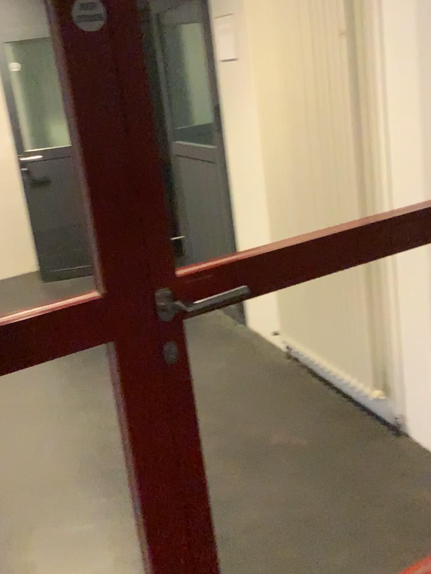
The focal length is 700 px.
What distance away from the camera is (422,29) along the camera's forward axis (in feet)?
6.40

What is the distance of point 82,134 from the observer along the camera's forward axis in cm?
121

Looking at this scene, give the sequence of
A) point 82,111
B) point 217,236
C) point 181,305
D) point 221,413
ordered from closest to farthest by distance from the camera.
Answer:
point 82,111 < point 181,305 < point 221,413 < point 217,236

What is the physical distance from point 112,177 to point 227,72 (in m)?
2.45

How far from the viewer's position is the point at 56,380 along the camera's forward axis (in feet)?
12.3

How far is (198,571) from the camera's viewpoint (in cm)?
150

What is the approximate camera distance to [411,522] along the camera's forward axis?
230cm

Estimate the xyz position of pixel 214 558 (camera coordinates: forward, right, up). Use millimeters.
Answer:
(1960, -3, -739)

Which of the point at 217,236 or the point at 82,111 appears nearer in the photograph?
the point at 82,111

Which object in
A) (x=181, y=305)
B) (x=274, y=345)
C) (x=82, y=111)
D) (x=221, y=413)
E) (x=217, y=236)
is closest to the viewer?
(x=82, y=111)

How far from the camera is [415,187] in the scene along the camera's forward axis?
2145mm

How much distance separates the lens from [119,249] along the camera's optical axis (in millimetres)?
1297

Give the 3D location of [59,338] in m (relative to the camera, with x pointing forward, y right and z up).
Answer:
(1.26, -0.28, -0.09)

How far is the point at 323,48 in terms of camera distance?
98.5 inches

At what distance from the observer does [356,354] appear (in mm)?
2911

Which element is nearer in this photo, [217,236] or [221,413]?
[221,413]

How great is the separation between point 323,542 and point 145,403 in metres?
1.14

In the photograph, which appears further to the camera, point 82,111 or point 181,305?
point 181,305

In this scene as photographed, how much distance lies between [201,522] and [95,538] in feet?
3.43

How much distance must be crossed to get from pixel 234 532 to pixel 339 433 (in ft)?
2.25

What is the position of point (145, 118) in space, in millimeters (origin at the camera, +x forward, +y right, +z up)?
(1263, -128, 310)

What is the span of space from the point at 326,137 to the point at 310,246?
1.23 m

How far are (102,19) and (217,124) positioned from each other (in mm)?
2540
